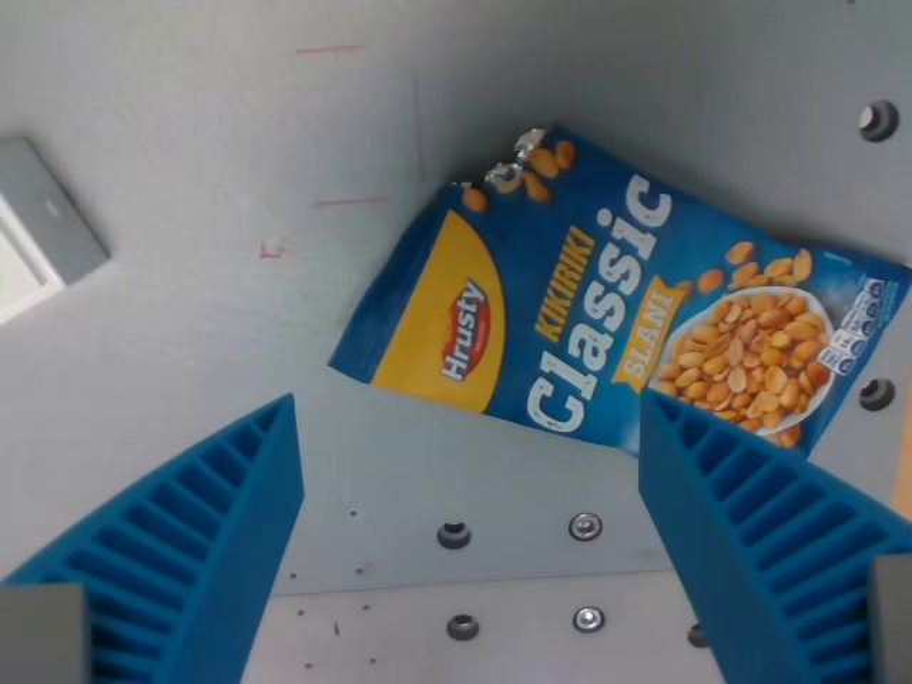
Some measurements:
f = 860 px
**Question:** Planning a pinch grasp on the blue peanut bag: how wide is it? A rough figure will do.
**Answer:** 12 cm

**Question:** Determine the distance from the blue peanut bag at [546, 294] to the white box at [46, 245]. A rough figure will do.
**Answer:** 21 cm

